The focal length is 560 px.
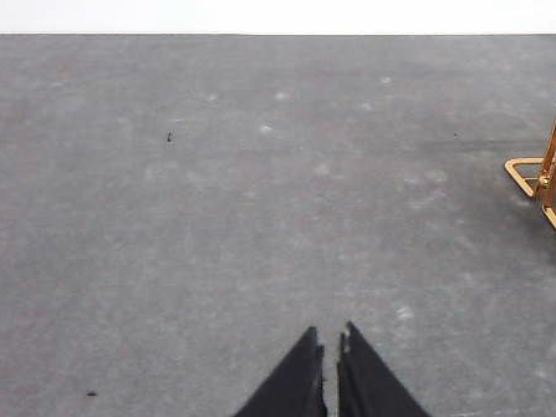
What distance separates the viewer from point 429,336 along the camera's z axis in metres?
0.274

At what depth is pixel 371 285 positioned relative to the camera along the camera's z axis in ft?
1.007

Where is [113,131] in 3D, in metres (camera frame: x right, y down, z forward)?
(-0.132, -0.062, 0.473)

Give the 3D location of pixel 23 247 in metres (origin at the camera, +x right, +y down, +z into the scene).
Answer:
(-0.146, 0.022, 0.342)

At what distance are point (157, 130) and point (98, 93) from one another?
10.0 cm

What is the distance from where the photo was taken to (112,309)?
0.297 m

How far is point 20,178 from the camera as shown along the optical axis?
409mm

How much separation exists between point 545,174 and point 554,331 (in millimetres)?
127

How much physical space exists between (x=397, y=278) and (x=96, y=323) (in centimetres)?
15.8

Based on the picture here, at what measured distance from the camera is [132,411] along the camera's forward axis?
0.244 meters

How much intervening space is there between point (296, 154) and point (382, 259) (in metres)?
0.139

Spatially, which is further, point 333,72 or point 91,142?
point 333,72

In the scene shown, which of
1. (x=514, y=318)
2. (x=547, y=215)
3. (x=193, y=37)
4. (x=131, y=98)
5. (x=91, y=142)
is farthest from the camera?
(x=193, y=37)

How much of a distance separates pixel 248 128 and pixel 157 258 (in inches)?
7.06

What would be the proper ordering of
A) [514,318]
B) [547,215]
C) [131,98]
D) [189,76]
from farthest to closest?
[189,76]
[131,98]
[547,215]
[514,318]

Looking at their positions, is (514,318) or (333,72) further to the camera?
(333,72)

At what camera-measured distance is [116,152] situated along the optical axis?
44.0 cm

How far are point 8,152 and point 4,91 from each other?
0.129 meters

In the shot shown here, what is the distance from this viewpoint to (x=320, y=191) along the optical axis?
1.283 feet

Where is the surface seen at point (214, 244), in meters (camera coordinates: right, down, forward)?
(-0.038, 0.022, 0.341)

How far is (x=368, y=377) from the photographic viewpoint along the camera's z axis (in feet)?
0.324

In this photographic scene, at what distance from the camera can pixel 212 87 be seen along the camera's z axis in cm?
55.2

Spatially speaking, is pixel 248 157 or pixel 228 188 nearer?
pixel 228 188
